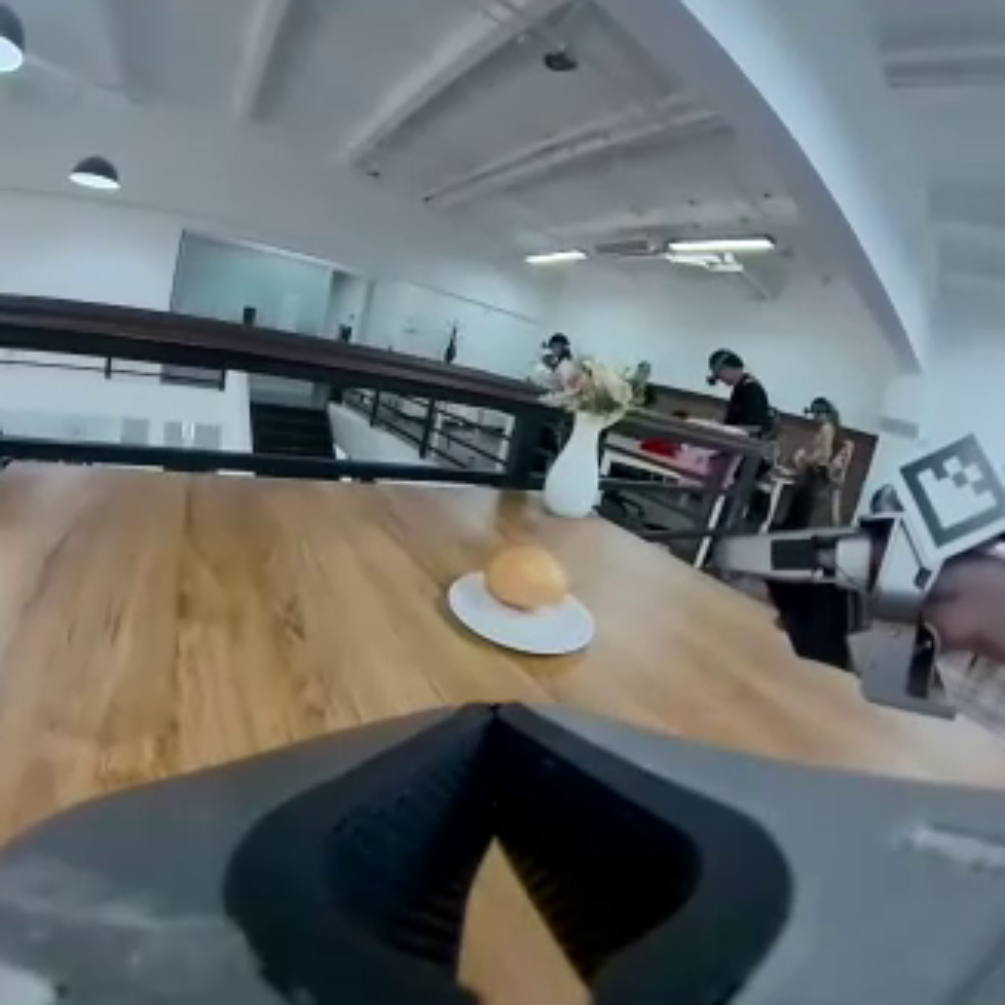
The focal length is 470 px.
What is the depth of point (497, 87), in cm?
346.7
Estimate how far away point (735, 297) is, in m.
4.761
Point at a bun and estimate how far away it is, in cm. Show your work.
Pixel: (531, 581)
Edge pixels: (485, 576), (565, 576)
Apparent size = 565 - 485 = 80 px
Real size ≈ 8.2 cm
Depth = focal length × real size / apparent size = 470 × 8.2 / 80 = 48.2 cm
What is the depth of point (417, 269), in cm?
623.4
